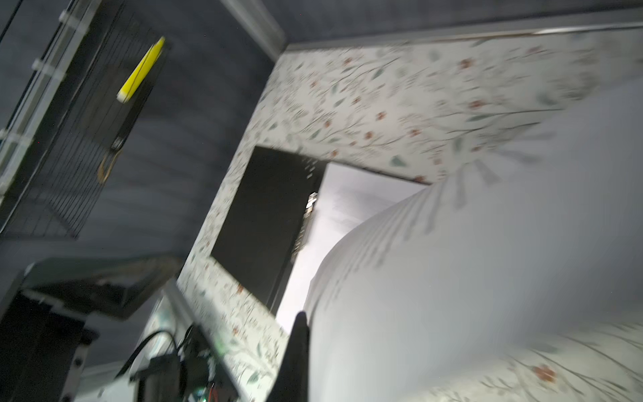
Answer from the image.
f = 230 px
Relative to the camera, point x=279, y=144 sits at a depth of 57 cm.
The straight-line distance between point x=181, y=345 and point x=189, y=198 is 36 cm.
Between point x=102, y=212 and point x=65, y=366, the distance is 51 cm.
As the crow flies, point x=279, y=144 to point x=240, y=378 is 48 cm.
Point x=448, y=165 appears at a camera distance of 34 cm.
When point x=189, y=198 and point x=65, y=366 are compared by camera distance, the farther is point x=189, y=198.
